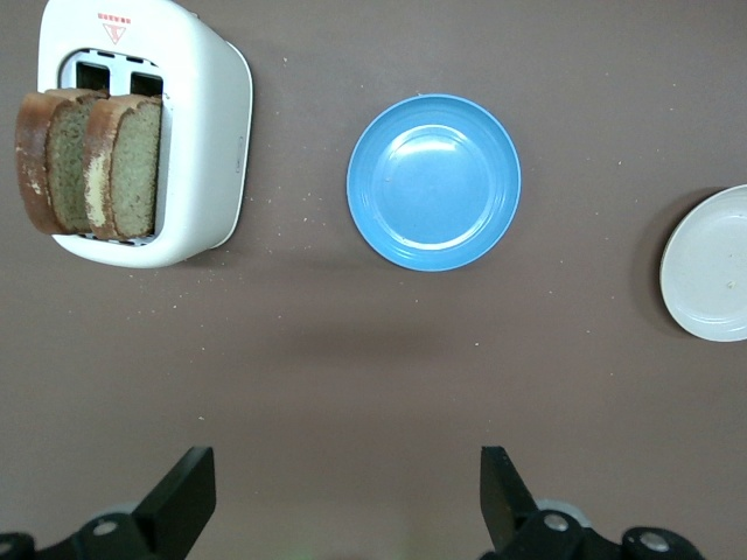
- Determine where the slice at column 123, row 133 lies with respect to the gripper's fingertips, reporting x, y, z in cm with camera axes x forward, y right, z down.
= (14.5, -16.5, -16.7)
